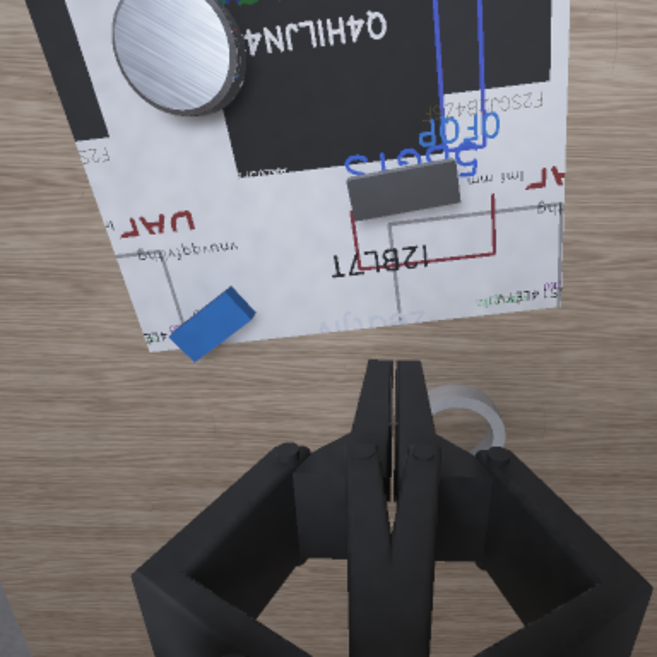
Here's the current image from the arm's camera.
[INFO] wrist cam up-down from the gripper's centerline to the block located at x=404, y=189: 1.7 centimetres up
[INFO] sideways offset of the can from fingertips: 15.0 centimetres left
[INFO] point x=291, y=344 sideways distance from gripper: 10.0 centimetres left
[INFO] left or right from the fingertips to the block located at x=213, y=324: left
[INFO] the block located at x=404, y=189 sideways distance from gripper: 0.6 centimetres right
